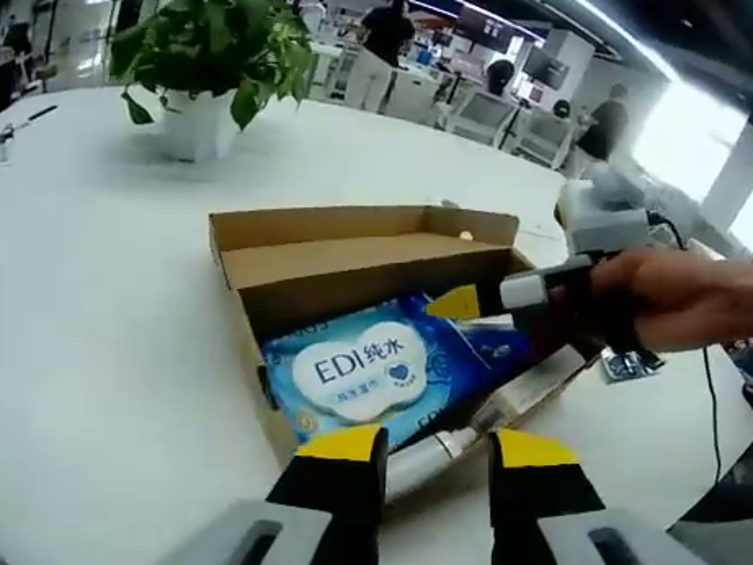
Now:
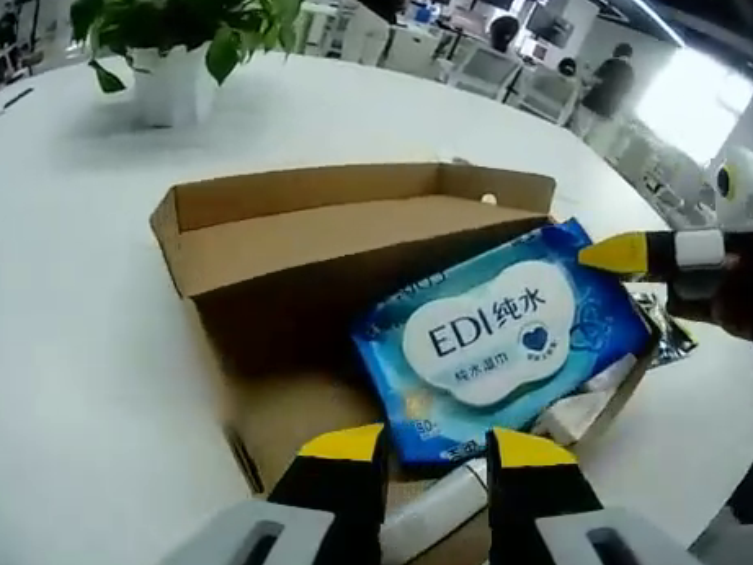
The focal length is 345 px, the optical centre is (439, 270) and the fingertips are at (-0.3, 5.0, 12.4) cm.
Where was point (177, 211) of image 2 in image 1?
[215, 234]
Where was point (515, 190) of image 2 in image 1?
[487, 228]
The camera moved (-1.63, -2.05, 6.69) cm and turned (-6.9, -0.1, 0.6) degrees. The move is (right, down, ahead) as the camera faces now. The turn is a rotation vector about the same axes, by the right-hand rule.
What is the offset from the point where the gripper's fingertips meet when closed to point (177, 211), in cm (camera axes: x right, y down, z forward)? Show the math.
Same point in image 1: (215, 234)
Lens distortion: too large to triangulate
Depth by eye: about 21.8 cm
Right of the camera: about -21.3 cm
Down from the camera: about -4.9 cm
Offset = (right, down, depth) - fingertips = (-21.3, -4.9, 21.8) - (-0.3, 5.0, 12.4) = (-21.0, -9.9, 9.4) cm
Between the fingers? no
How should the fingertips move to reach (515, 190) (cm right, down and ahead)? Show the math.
Same point in image 1: (487, 228)
Lens distortion: small
Without the rotation = (487, 228) rotated by (6.9, 0.1, -0.6) degrees = (488, 184)
Shift in x = 488 - 515 = -27 px
Pixels from centre = 488 - 439 = 49 px
Depth = (focal length * move right - pixels from centre * move ahead) / shift = (345 * (-1.63) - 49 * 6.69) / (-27) = (-562.35 - 327.81) / (-27) = -890.16 / (-27) = 33.0 cm
Right of the camera: about 7.6 cm
Down from the camera: about -8.0 cm
Offset = (right, down, depth) - fingertips = (7.6, -8.0, 33.0) - (-0.3, 5.0, 12.4) = (7.9, -13.0, 20.6) cm
Between the fingers? no
